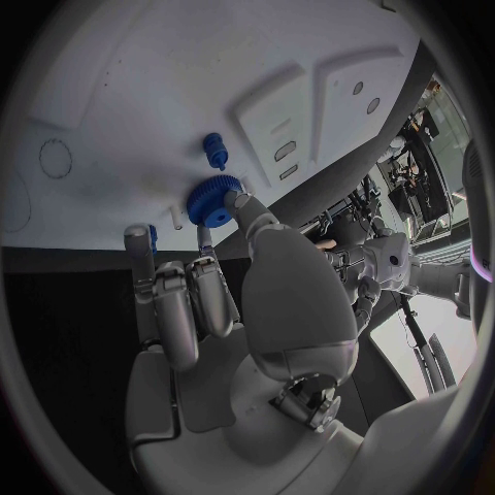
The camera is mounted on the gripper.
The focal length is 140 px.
<question>I'm about to grab the small blue peg. How wide is it? I need it in millimetres. No need to be exact.</question>
<answer>12</answer>
<question>If I'm looking through this camera, how far away is the small blue peg? I need it in millimetres. No need to be exact.</question>
<answer>79</answer>
